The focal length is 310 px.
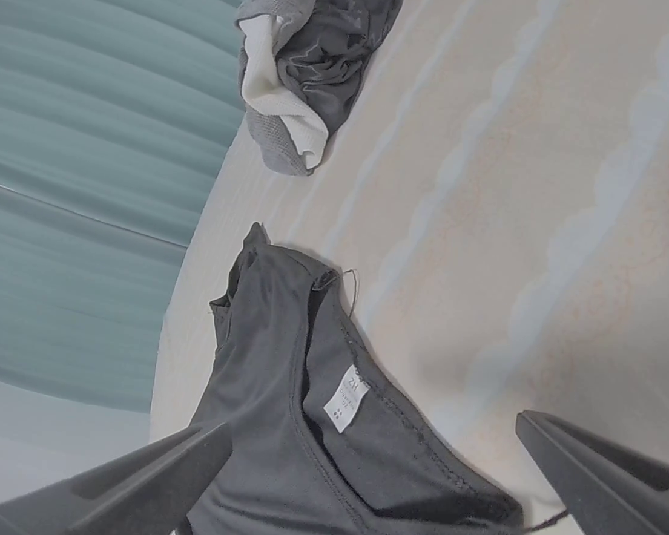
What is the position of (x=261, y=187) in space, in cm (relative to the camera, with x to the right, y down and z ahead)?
(-11.1, -12.0, 46.5)

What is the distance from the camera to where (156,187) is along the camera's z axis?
4.746 feet

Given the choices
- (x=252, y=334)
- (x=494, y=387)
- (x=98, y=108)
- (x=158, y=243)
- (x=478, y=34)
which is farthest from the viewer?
(x=158, y=243)

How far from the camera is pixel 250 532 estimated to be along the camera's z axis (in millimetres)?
220

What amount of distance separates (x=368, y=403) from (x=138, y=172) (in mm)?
1656

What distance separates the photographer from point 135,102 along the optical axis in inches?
47.68

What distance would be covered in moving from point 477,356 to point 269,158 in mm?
327

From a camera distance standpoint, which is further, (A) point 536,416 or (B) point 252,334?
(B) point 252,334

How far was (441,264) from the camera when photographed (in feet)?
0.454

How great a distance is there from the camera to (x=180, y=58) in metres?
1.183

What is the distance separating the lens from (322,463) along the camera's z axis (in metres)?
0.164

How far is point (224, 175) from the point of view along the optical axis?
95.8 cm

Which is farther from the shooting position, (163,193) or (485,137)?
(163,193)

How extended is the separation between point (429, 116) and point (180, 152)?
1.540m

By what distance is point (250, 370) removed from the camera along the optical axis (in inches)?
11.39

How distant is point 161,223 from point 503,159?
68.59 inches

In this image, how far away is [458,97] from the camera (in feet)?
0.516

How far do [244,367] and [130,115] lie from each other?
4.889 ft

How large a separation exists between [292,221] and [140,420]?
270.0cm

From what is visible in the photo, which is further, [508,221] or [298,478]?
[298,478]

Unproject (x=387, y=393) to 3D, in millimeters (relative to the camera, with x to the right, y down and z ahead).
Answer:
(24, 60, 141)

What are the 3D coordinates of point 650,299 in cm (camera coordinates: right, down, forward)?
(9.0, 0.9, 6.3)

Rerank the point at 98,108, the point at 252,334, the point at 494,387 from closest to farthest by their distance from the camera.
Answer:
the point at 494,387, the point at 252,334, the point at 98,108
